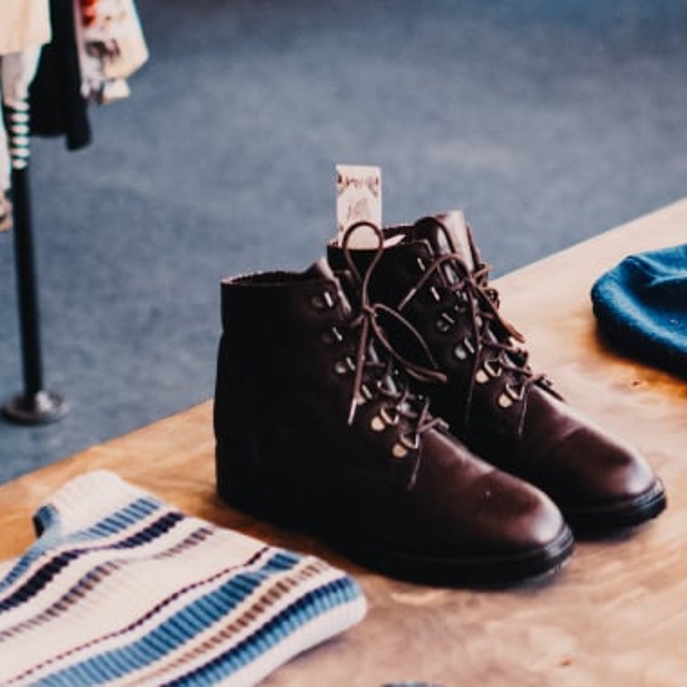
What depth would a depth sensor at the camera report for the black metal pole near (24, 281)? Tell me briefly.
9.4 feet from the camera.
What depth would a depth sensor at the camera report for the paper price tag near (358, 205)? Tell me briefly.
5.1 feet from the camera.
What depth would a depth sensor at the camera report for the pair of brown leather boots near (409, 418)? Tell me briefly.
5.0 feet from the camera.
What depth would a depth sensor at the camera report for the boot sole near (391, 557)? Tell me briefly.
4.9 feet from the camera.
